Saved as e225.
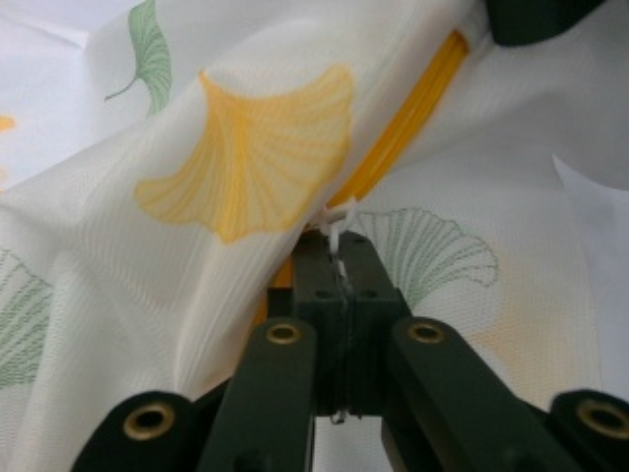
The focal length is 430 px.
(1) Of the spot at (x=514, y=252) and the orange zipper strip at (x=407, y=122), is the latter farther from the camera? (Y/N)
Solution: N
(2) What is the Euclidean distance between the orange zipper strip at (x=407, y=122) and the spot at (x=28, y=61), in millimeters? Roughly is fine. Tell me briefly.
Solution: Roughly 235 millimeters in a straight line.
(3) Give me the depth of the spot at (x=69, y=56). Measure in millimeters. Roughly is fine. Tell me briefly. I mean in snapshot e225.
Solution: I'd say 231 millimeters.
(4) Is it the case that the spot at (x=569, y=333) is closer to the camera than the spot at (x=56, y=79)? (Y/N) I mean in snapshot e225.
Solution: Y
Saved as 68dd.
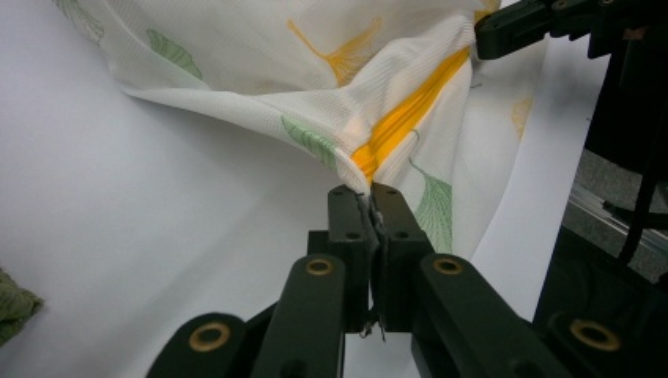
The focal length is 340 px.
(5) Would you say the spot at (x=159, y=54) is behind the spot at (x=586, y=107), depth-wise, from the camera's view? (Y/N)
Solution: N
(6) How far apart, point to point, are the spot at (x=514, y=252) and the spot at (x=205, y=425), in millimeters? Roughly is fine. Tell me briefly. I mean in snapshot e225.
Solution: That's roughly 130 millimeters.
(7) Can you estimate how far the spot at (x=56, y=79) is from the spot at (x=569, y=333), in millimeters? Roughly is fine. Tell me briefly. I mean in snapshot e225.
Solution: I'd say 258 millimeters.
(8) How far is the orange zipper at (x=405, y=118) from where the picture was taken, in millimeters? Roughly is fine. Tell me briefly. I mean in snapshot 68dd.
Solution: I'd say 180 millimeters.
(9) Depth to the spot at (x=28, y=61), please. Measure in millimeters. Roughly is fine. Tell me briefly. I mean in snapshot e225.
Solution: About 226 millimeters from the camera.
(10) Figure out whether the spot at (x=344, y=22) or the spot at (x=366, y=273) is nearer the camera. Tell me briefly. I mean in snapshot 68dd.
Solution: The spot at (x=366, y=273), it seems.
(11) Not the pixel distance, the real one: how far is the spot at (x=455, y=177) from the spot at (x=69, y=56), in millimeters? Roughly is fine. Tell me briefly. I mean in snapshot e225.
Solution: Best guess: 217 millimeters.
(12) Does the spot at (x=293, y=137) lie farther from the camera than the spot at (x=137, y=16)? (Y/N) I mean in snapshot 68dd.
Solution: N
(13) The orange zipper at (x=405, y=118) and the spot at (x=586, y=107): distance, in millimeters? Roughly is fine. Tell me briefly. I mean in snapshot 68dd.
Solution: 203 millimeters or so.
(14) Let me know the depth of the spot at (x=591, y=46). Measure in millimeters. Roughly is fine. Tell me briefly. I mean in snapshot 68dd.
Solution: Depth: 214 millimeters.
